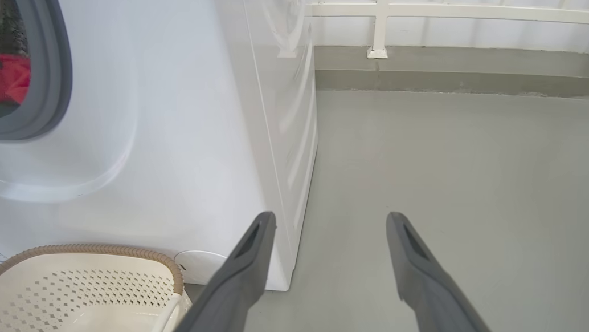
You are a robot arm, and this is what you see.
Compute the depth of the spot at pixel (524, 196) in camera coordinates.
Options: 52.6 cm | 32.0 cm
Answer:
52.6 cm
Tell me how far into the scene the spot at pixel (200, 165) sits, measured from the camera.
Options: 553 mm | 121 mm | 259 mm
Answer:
259 mm
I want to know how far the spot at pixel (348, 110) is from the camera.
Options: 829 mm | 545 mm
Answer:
829 mm
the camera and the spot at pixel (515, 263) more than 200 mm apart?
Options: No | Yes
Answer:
Yes
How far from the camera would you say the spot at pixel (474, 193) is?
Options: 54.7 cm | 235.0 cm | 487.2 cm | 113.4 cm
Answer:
54.7 cm
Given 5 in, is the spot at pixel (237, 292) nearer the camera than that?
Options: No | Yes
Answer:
Yes
